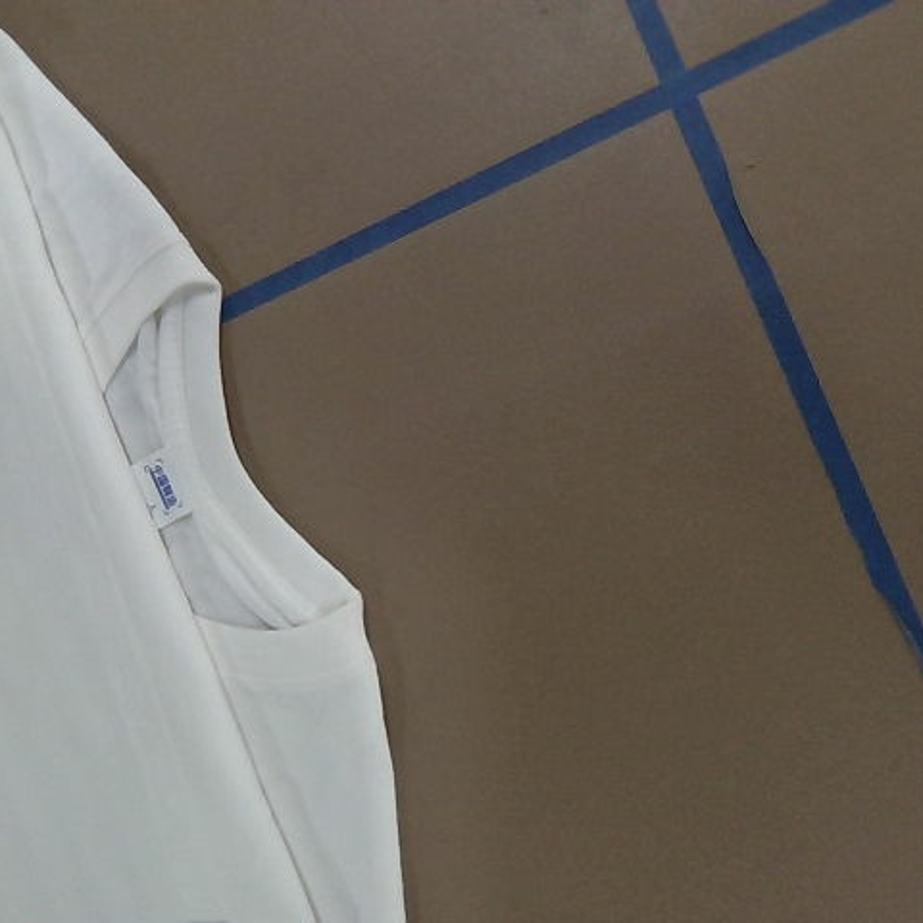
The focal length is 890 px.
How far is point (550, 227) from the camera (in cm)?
33.9
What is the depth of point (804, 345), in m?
0.315
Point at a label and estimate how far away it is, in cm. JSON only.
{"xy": [160, 489], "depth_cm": 37.4}
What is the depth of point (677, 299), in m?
0.327
